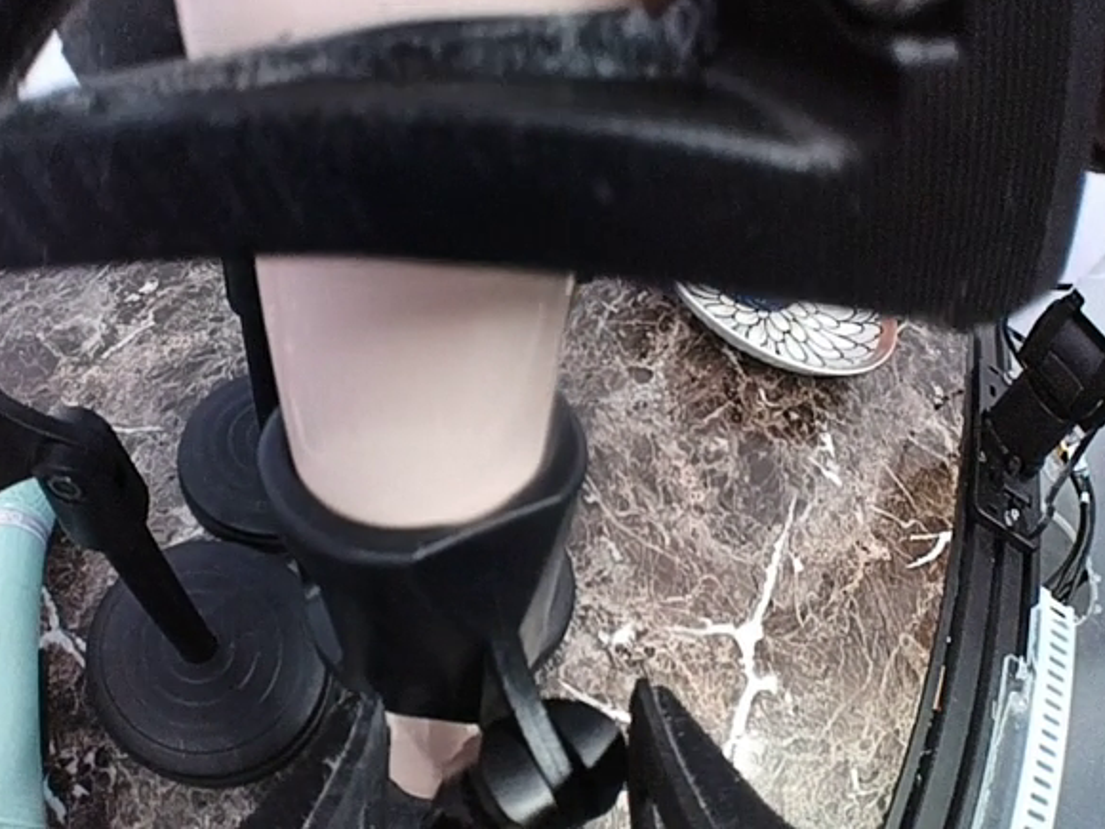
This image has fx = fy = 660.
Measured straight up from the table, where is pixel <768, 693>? Its height is 0.0 cm.
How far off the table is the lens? The camera is at 28.0 cm.
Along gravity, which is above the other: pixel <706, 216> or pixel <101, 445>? Pixel <706, 216> is higher.
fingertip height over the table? The drop is 17.7 cm.
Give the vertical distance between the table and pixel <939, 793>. Its height is 0.0 cm.
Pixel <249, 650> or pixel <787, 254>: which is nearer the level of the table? It's pixel <249, 650>.
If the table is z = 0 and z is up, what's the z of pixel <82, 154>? Its height is 26.2 cm.
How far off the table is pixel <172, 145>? It's 26.3 cm up.
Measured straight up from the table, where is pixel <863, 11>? It's 27.6 cm up.
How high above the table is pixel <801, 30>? It's 27.4 cm up.
